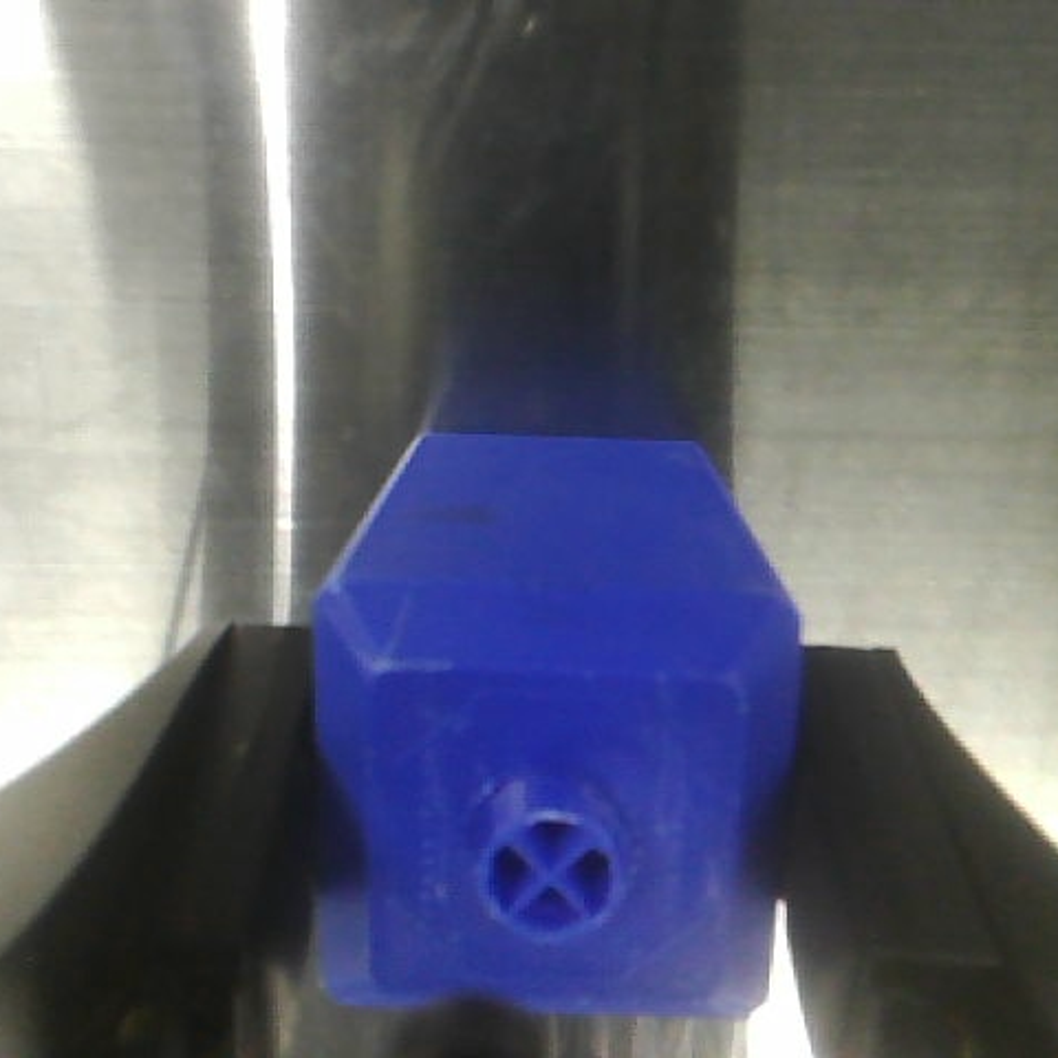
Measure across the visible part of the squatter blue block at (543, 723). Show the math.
Real span ≈ 4.2 cm
Edges: (319, 715), (794, 732)
Span in pixels = sqrt((794 - 319)^2 + (732 - 715)^2) = 475 px
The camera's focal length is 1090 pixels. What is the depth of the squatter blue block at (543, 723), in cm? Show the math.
Distance = focal length * real span / span in pixels = 1090 * 4.2 / 475 = 9.6 cm
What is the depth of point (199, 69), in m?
0.15
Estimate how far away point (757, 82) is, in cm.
15.0
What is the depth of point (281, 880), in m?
0.09
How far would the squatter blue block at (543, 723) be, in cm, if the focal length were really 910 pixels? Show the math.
Distance = focal length * real span / span in pixels = 910 * 4.2 / 475 = 8.0 cm
